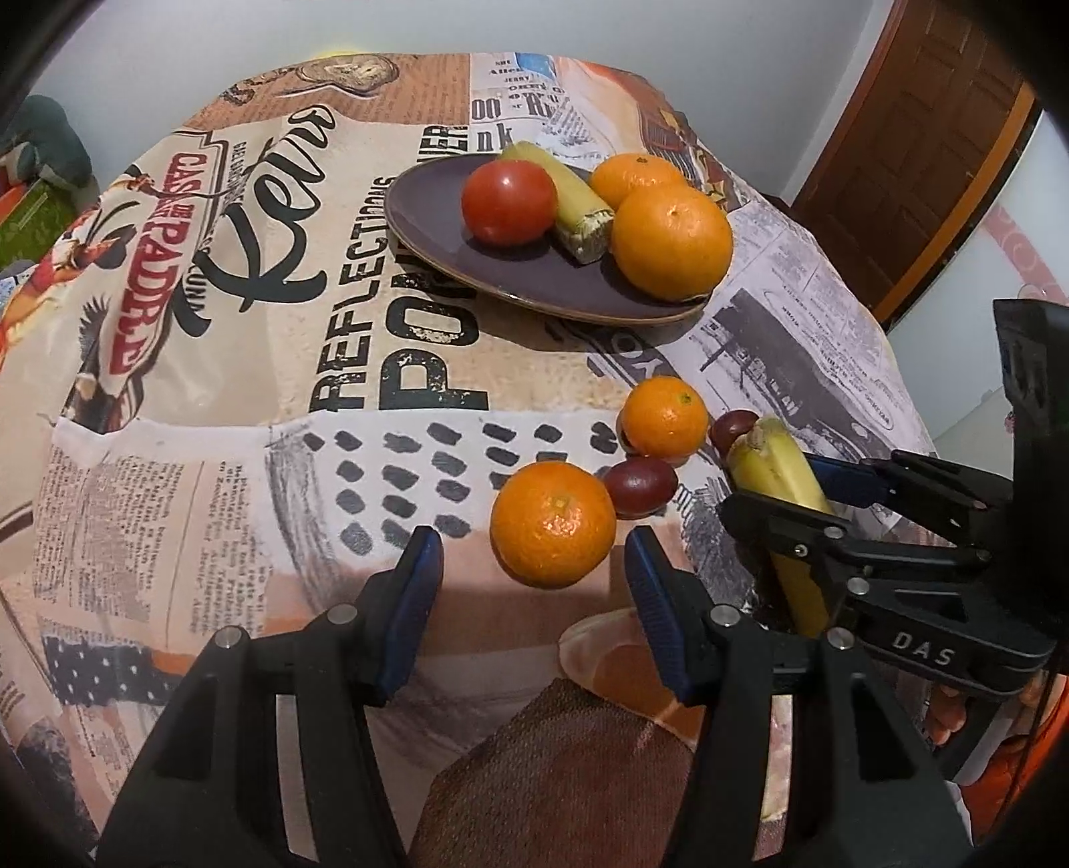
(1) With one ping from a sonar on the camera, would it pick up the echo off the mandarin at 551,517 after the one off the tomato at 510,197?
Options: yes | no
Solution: no
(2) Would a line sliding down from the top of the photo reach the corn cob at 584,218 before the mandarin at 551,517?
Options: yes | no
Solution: yes
